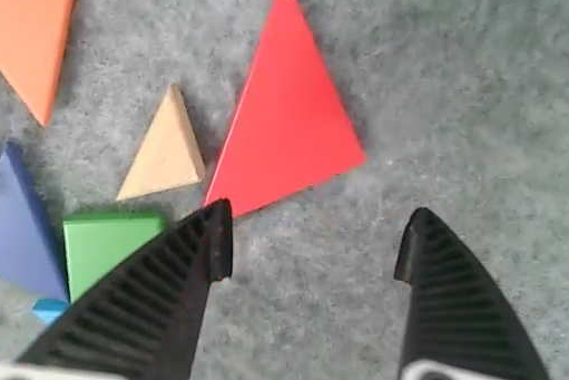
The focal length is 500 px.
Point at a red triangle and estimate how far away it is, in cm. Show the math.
Position in the image: (290, 138)
Edges: (243, 92), (353, 129)
Size in pixels = √((353 − 243)² + (129 − 92)²) = 116 px
Real size ≈ 4.1 cm
Depth = focal length × real size / size in pixels = 500 × 4.1 / 116 = 17.7 cm
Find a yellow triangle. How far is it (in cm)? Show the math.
Position in the image: (168, 161)
Edges: (142, 140), (204, 169)
Size in pixels = √((204 − 142)² + (169 − 140)²) = 68 px
Real size ≈ 2.4 cm
Depth = focal length × real size / size in pixels = 500 × 2.4 / 68 = 17.6 cm
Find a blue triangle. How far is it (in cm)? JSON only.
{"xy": [6, 237], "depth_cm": 18.6}
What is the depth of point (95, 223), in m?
0.186
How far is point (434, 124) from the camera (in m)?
0.180
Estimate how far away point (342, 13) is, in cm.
16.6
